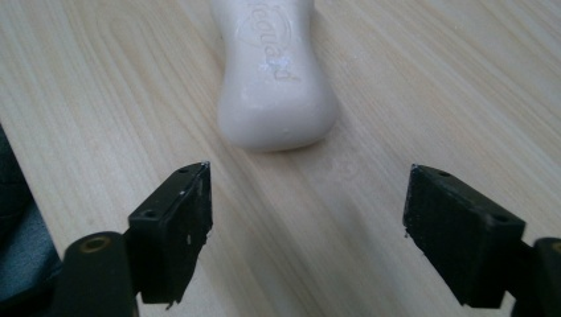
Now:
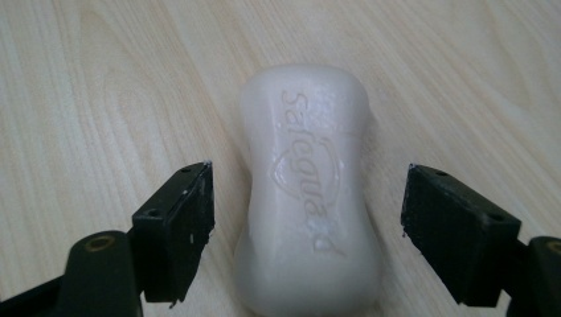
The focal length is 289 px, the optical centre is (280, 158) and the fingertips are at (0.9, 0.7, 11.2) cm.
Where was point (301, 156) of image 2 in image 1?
[259, 20]
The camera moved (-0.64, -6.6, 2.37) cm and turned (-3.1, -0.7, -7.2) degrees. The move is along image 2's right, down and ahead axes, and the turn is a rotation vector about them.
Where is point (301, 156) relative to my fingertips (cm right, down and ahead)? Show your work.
Same point in image 1: (259, 20)
Lens distortion: small
Without the rotation = (259, 20) rotated by (3.1, 0.7, 7.2) degrees = (281, -1)
Shift in y = -1 - 156 = -157 px
Pixels from centre = -1 - 158 = -159 px
Depth = (focal length * move down - pixels from centre * move ahead) / shift = (289 * (-6.6) - (-159) * 2.37) / (-157) = (-1907.4 - (-376.83)) / (-157) = -1530.57 / (-157) = 9.7 cm
Right of the camera = (x - centre x) * depth / focal length = (301 - 280) * 9.7 / 289 = 0.7 cm
Down from the camera = (y - centre y) * depth / focal length = (156 - 158) * 9.7 / 289 = -0.1 cm
Offset = (right, down, depth) - fingertips = (0.7, -0.1, 9.7) - (0.9, 0.7, 11.2) = (-0.2, -0.8, -1.5) cm
Between the fingers? maybe
